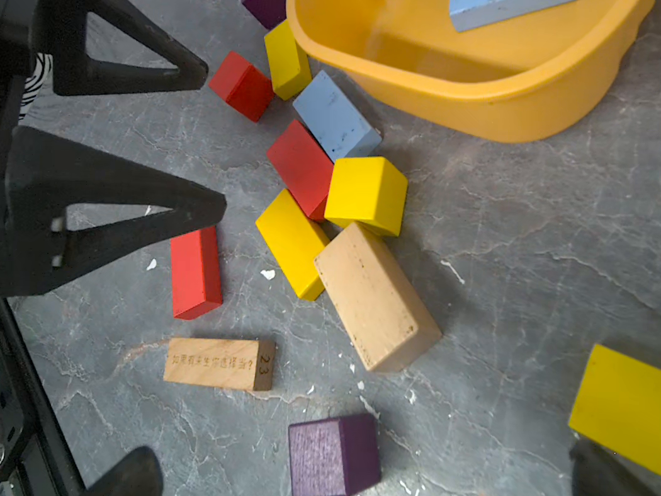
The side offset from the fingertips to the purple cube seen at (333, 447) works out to 0.014 meters left.
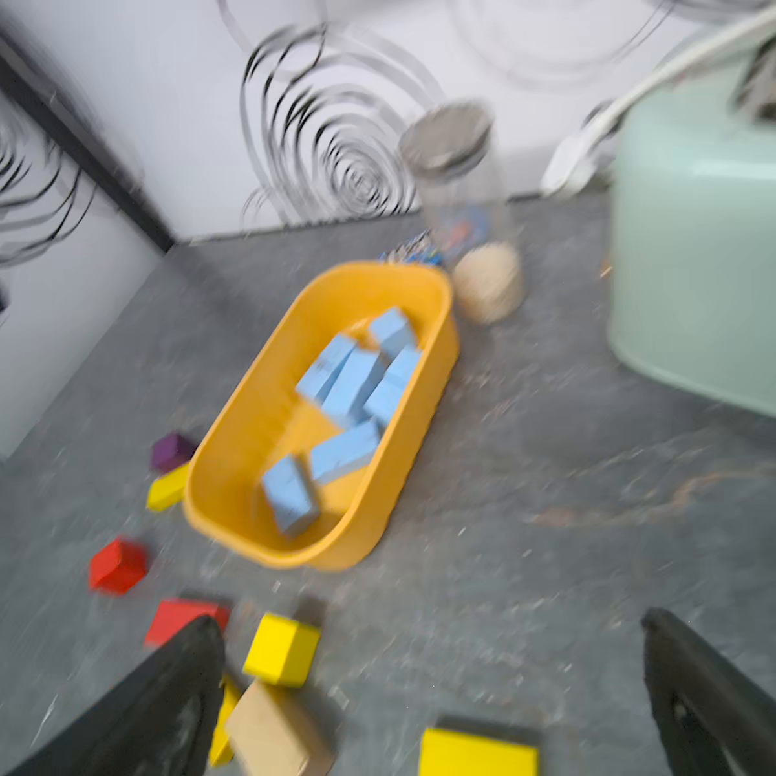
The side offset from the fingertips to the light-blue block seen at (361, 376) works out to 0.063 meters left.
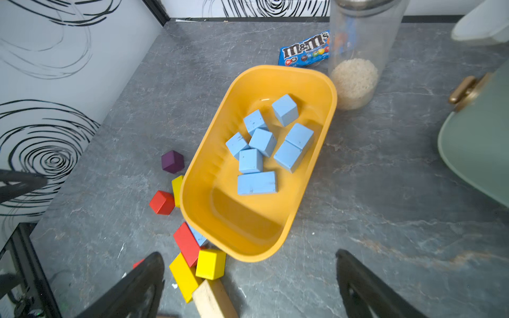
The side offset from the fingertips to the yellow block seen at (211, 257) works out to 0.054 meters left.
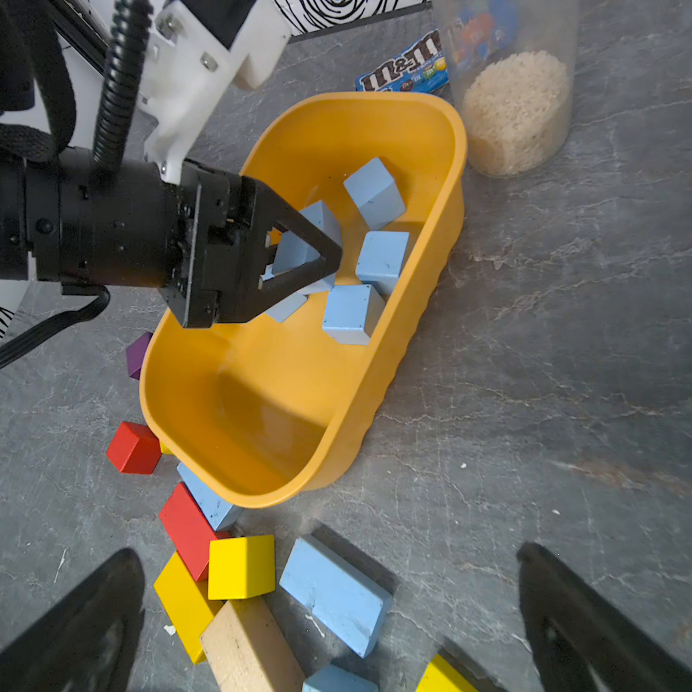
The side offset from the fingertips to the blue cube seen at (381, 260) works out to 0.031 meters right.
